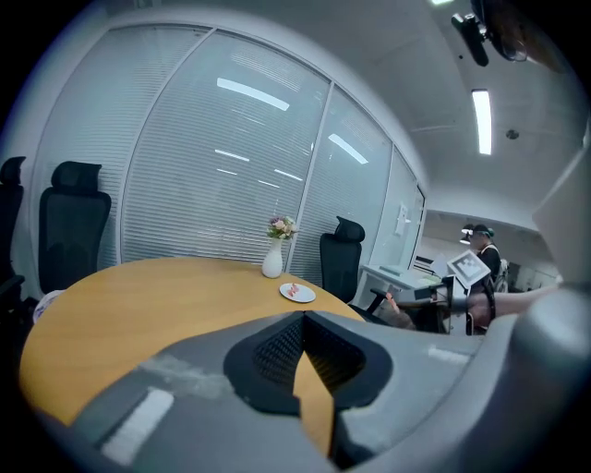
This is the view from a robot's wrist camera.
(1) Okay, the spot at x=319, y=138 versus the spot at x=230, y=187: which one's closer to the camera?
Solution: the spot at x=230, y=187
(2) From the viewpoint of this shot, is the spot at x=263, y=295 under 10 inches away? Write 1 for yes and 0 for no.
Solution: 0
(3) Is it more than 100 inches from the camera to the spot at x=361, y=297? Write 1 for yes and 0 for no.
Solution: 0
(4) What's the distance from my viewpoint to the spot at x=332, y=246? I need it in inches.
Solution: 37.0 inches
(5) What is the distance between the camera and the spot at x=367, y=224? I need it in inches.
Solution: 53.6 inches
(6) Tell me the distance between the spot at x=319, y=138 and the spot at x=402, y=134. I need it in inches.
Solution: 70.3 inches
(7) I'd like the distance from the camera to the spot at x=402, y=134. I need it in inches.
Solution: 60.0 inches
